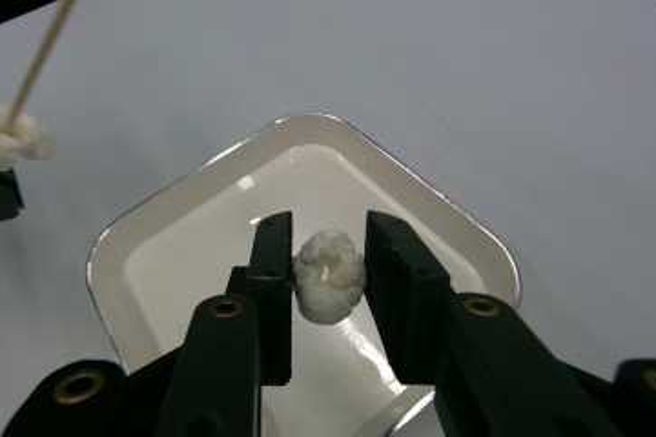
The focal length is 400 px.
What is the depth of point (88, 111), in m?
0.285
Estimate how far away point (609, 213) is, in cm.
17.8
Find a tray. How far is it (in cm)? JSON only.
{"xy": [308, 168], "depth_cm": 21.9}
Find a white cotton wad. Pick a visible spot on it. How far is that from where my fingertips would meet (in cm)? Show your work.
Where the fingertips would meet: pixel (327, 241), depth ≈ 11.2 cm
White cotton wad: pixel (330, 277), depth ≈ 8.3 cm
Forward = object depth − fingertip depth = 8.3 − 11.2 = -2.9 cm
Right of the fingertips ≈ -0.2 cm
Down from the fingertips ≈ 0.6 cm
Straight-line distance = √(forward² + right² + down²) = √((-2.9)² + (-0.2)² + 0.6²) = 3.0 cm
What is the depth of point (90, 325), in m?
0.187
